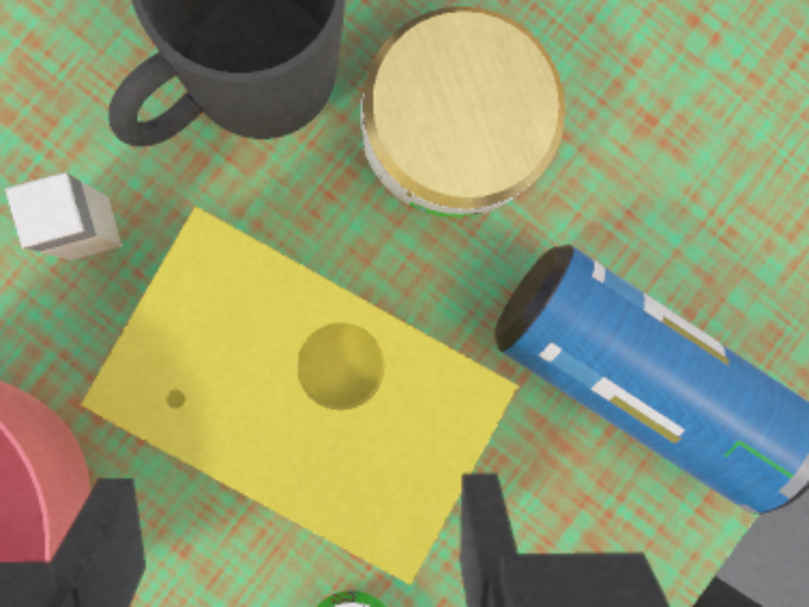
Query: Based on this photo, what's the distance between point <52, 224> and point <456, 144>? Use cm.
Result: Approximately 15.9 centimetres
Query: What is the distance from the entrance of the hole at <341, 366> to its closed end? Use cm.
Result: Approximately 1.6 centimetres
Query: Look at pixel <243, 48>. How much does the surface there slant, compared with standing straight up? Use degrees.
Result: Approximately 90°
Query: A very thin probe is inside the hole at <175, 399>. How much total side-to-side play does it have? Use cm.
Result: Approximately 0.7 centimetres
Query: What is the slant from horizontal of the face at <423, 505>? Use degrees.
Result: Approximately 0°
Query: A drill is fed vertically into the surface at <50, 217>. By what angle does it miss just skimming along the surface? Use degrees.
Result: Approximately 90°
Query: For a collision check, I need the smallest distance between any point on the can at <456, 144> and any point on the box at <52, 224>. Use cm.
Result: Approximately 11.4 centimetres
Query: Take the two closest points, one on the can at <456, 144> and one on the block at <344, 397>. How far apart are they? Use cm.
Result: Approximately 4.9 centimetres
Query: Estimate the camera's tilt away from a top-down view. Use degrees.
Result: Approximately 6°
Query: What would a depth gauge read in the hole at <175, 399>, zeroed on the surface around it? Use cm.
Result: Approximately 0.4 centimetres
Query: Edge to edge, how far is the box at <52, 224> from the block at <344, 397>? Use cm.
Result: Approximately 3.1 centimetres
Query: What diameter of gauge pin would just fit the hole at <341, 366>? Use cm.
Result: Approximately 3.3 centimetres
